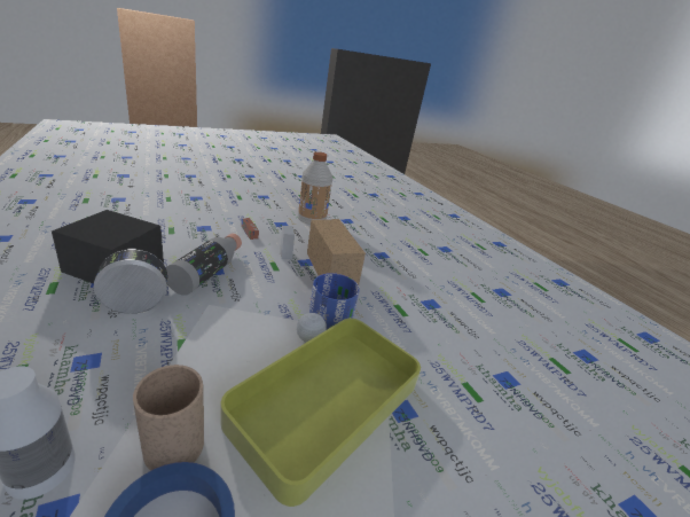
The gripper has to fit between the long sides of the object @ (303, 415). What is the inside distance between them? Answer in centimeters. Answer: 11.2
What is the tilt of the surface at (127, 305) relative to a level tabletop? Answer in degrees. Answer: 90
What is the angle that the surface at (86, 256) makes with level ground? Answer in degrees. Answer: 90
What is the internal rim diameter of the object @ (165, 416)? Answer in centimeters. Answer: 5.0
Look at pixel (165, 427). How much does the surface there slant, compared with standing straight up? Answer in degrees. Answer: 0
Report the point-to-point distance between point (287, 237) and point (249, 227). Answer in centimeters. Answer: 11.2
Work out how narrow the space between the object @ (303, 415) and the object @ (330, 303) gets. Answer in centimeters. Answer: 1.1
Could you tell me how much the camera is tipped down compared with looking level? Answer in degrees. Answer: 29
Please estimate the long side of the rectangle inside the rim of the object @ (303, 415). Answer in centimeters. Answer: 20.8
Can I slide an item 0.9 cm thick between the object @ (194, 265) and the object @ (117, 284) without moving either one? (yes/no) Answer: Yes.
